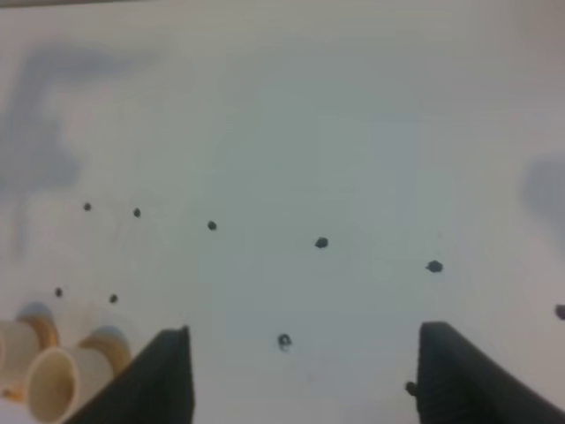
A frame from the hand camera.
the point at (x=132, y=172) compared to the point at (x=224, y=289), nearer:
the point at (x=224, y=289)
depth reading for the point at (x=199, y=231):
16.4 in
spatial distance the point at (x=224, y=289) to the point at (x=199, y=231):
2.1 in
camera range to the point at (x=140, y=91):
19.2 in
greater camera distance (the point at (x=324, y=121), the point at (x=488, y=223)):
the point at (x=324, y=121)
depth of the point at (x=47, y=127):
21.0 in
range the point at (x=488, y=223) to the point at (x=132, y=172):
11.5 in
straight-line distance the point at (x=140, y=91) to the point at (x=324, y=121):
7.4 in
